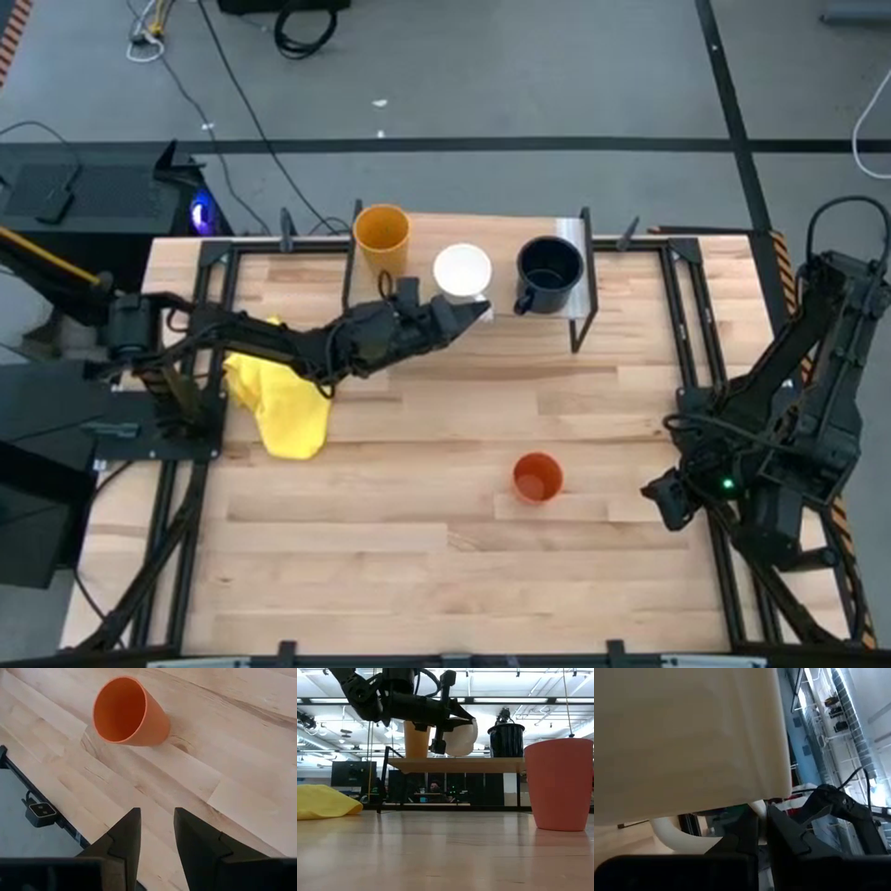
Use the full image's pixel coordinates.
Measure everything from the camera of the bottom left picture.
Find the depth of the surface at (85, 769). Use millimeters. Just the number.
395
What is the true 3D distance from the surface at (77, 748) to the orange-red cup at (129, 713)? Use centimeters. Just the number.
16.1
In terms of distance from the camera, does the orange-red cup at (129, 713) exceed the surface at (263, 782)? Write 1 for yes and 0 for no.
1
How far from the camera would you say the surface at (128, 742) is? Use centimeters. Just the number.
24.1
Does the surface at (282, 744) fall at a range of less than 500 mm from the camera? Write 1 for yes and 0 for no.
1
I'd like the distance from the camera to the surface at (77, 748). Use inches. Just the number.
16.0
